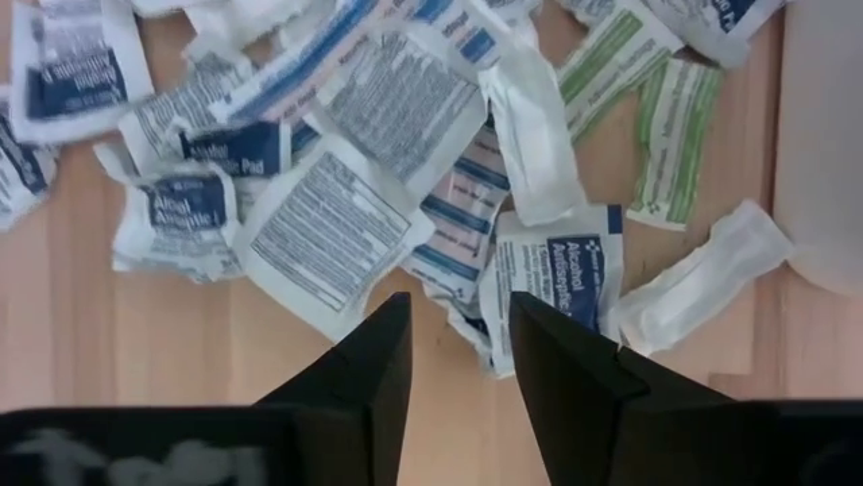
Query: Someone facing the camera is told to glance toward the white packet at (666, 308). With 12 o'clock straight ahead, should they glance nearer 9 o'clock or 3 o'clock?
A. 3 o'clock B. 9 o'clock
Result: B.
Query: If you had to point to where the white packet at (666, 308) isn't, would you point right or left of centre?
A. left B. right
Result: A.
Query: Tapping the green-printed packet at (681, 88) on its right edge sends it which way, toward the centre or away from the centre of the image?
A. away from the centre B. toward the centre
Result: B.
